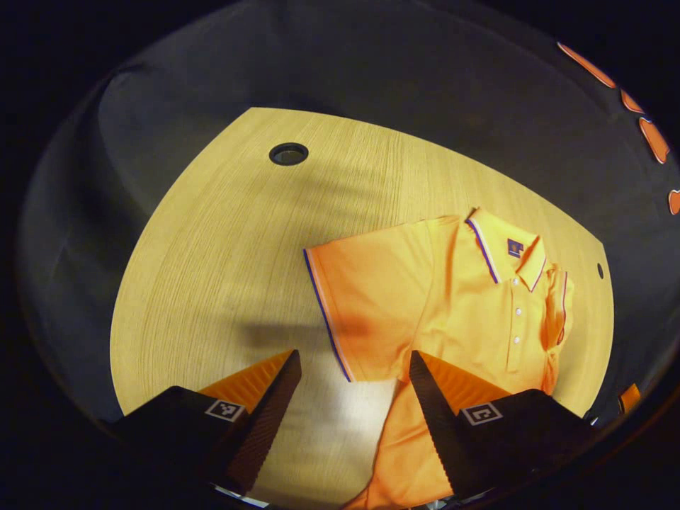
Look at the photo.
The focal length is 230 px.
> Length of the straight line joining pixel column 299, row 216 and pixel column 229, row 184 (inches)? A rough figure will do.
Roughly 4 inches
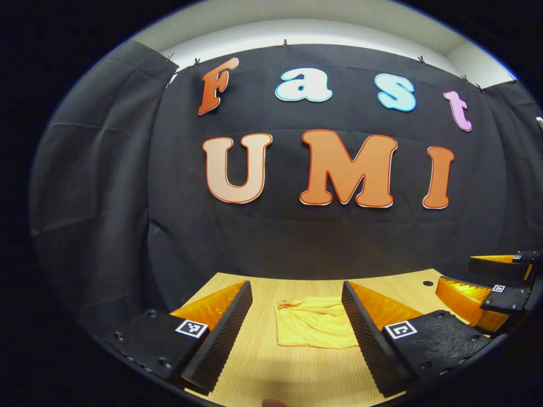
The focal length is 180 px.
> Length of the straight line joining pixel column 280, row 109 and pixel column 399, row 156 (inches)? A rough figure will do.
Roughly 21 inches
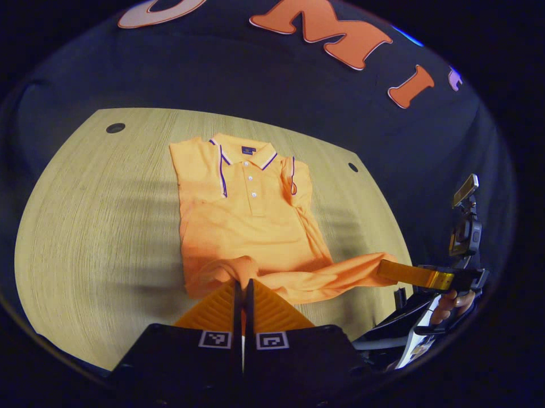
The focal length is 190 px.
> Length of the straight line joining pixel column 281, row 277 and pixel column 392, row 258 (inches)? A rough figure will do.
Roughly 8 inches
